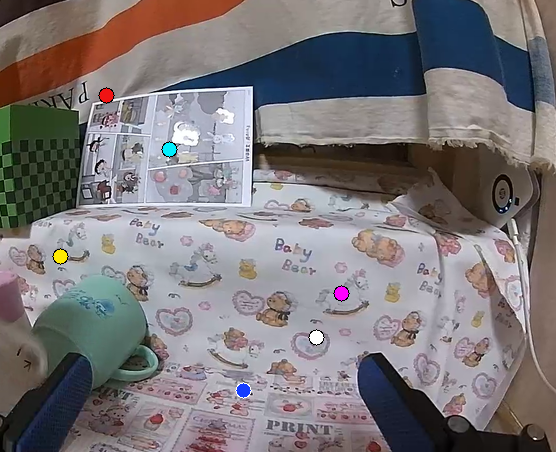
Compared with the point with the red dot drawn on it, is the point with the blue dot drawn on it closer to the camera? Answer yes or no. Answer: Yes.
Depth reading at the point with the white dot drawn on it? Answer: 284 mm.
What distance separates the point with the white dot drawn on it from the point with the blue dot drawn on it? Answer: 84 mm.
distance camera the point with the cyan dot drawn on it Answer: 367 mm.
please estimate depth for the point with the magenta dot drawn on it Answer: 269 mm.
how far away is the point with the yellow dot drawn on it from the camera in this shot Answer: 273 mm.
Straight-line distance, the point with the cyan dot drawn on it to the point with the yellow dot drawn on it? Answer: 180 mm.
